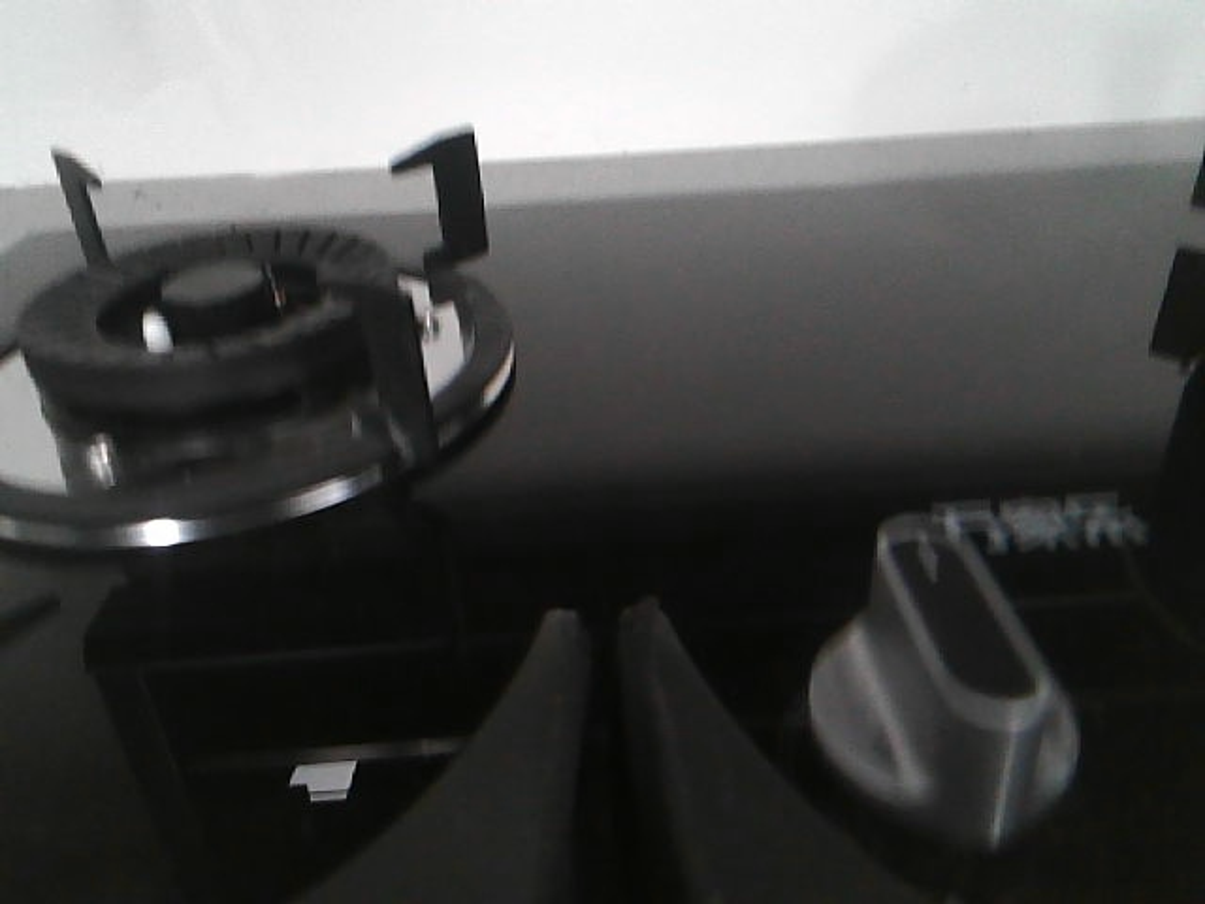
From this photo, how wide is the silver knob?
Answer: 1.5 in
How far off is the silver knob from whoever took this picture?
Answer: 5.4 in
